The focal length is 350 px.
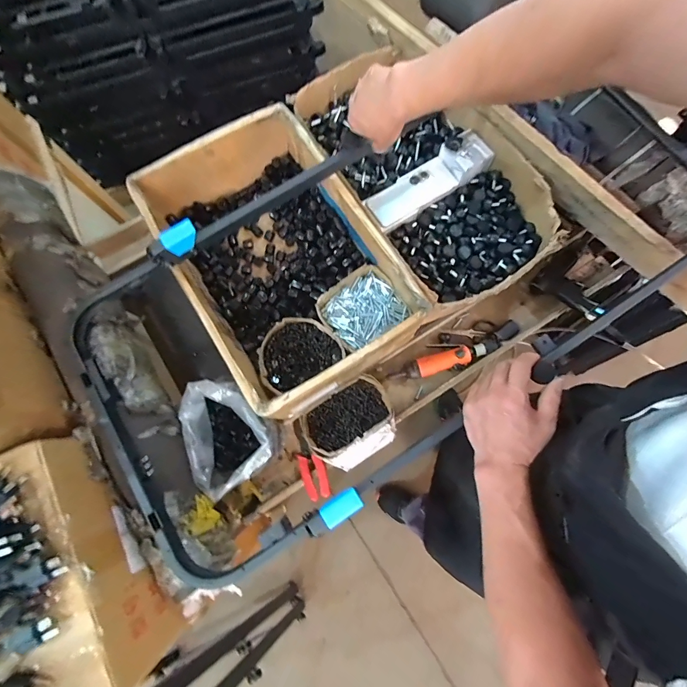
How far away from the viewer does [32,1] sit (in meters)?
0.947

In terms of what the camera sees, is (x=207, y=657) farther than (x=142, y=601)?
Yes

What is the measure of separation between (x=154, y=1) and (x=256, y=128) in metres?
0.730

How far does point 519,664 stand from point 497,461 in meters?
0.191

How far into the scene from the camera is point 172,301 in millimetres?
820

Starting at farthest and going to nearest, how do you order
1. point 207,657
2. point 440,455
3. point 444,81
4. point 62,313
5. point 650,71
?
point 440,455 → point 207,657 → point 62,313 → point 444,81 → point 650,71

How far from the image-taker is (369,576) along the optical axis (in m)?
1.330

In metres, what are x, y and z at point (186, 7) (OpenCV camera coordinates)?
(-0.472, -1.009, 1.064)

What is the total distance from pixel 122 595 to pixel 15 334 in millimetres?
432

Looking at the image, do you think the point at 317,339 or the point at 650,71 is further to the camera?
the point at 317,339

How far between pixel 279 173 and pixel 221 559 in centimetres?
76.7

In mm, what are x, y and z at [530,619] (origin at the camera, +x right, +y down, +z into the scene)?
(178, 263, 336)

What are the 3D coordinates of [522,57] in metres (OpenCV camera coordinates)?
(0.171, -0.272, 0.333)

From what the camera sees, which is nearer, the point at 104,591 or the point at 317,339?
the point at 104,591

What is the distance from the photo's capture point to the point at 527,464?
44.1cm

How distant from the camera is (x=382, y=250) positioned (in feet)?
2.090

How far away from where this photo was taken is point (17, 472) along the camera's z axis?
18.28 inches

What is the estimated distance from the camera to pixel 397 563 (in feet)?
4.212

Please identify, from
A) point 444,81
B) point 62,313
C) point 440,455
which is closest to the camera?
point 444,81

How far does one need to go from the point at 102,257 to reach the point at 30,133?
380 millimetres

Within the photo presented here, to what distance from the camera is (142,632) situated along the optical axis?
495mm

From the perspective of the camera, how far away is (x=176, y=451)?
1.890 feet

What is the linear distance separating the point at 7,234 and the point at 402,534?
137.9cm
